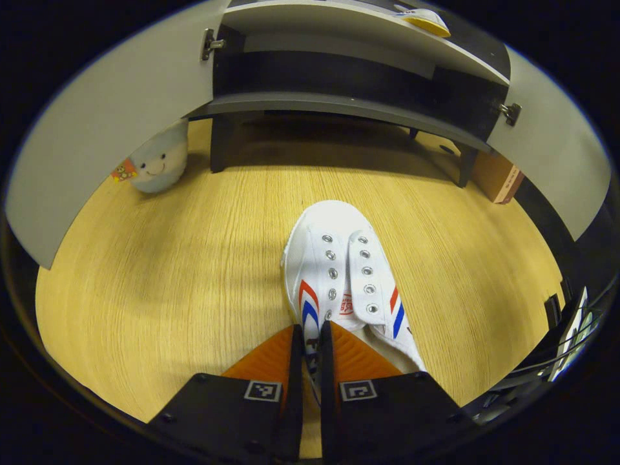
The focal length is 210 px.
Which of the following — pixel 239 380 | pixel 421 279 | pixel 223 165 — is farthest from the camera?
pixel 223 165

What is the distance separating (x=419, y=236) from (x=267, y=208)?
20.4 cm

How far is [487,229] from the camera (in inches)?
11.00

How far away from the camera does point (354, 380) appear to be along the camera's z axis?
72 mm

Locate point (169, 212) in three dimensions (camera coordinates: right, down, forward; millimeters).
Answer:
(-193, -32, 236)

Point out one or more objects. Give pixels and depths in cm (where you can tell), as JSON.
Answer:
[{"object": "shoe cabinet", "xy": [350, 106], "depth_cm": 20.6}, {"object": "pale plush toy", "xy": [159, 165]}, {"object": "open doors", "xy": [111, 129]}, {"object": "white shoe", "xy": [340, 271]}, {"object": "brown box", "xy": [498, 177]}]

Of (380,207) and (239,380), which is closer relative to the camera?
(239,380)

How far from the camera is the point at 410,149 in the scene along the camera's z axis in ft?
1.400

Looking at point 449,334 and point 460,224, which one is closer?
point 449,334

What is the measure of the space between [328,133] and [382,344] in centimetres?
45.6

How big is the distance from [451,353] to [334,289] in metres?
0.171

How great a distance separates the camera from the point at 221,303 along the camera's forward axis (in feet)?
0.564

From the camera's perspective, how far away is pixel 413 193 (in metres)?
0.308

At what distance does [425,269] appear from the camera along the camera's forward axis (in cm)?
21.7

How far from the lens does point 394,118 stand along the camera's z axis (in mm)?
220

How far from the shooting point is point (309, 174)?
30.8 cm

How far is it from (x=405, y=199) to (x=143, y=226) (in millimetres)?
389

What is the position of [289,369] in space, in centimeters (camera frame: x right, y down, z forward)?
(-1.1, 7.9, 8.3)
